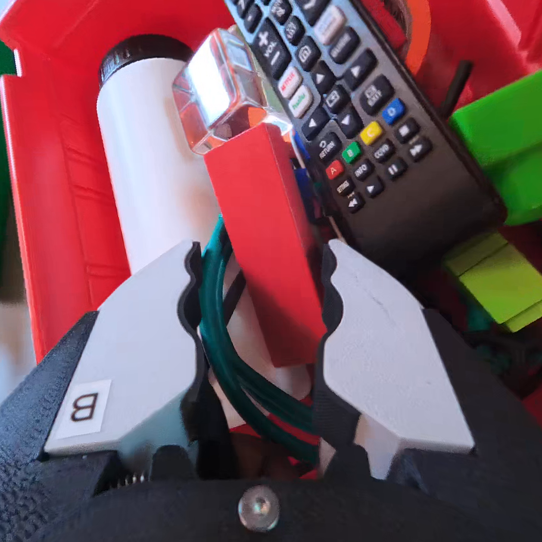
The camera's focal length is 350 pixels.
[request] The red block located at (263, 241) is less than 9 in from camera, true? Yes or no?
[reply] Yes
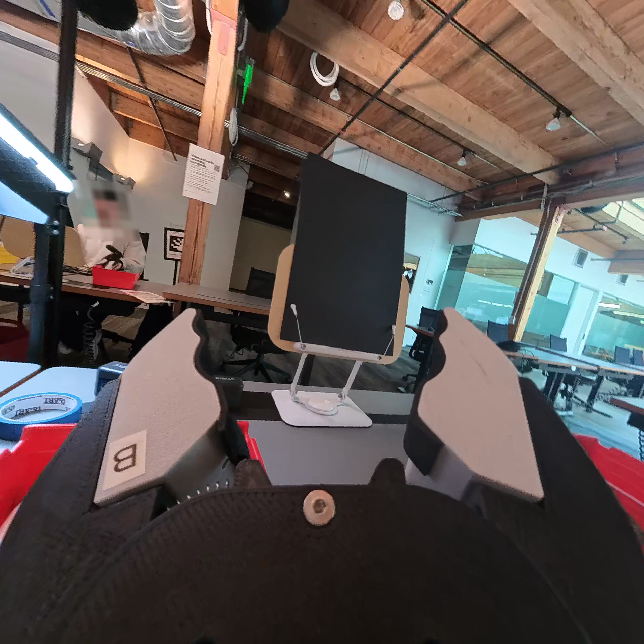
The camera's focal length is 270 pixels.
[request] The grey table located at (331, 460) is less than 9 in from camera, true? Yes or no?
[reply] No
